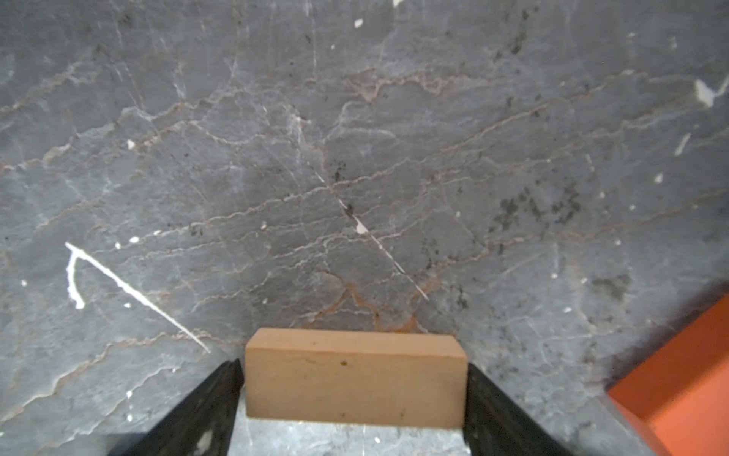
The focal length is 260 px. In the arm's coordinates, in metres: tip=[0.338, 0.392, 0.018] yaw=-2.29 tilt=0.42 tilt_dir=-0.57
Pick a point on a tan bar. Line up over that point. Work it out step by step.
Tan bar: at (391, 379)
Where the gripper would land: (346, 374)
Error right in the picture ≈ 0.015 m
Error up in the picture ≈ 0.004 m
Picture right, in the arm's axes = (cos(yaw), sin(yaw)) = (cos(-2.29), sin(-2.29)) = (-0.659, -0.752)
Picture up, in the arm's axes = (-sin(yaw), cos(yaw)) = (0.752, -0.659)
Move = error right × picture right + error up × picture up = 0.015 × (-0.659, -0.752) + 0.004 × (0.752, -0.659) = (-0.007, -0.014) m
New position = tip + move = (0.338, 0.392) + (-0.007, -0.014) = (0.331, 0.378) m
Distance to move = √((-0.007)² + (-0.014)²) = 0.016 m
Lined up before the move (within 0.02 m)? 0.016 < 0.02, so yes
